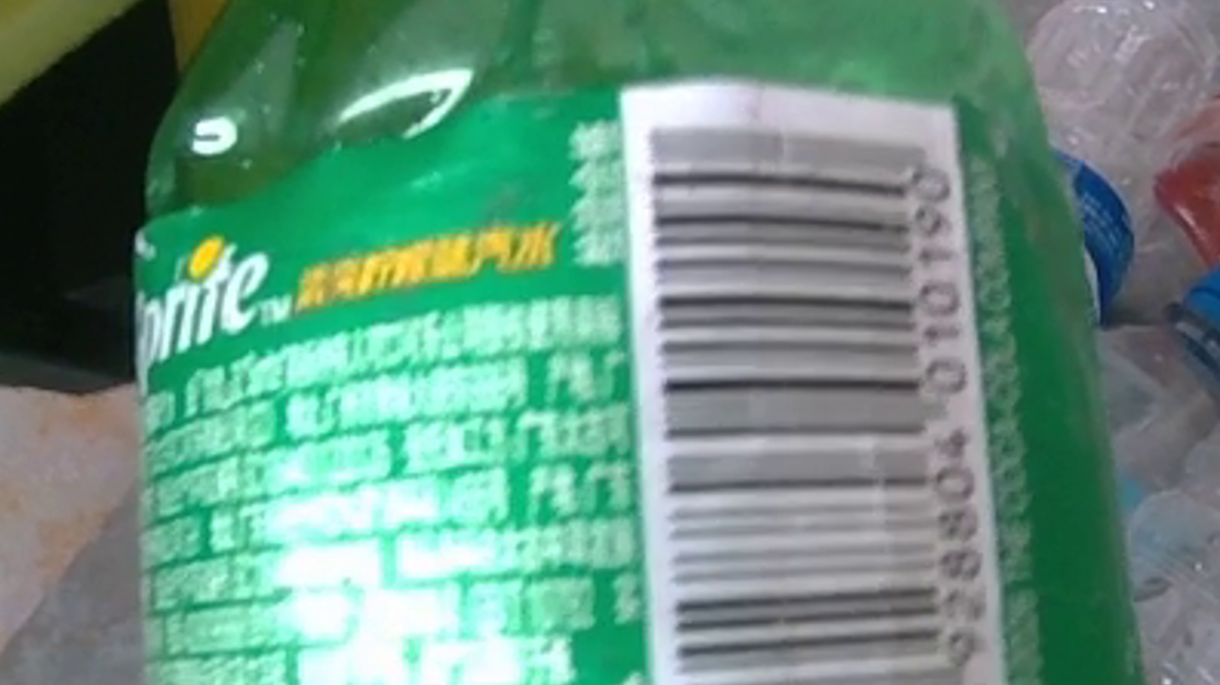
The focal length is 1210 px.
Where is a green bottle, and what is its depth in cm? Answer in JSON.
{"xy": [643, 646], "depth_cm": 6.3}
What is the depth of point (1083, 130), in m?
0.34
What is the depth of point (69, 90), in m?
0.11
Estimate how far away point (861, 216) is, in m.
0.07
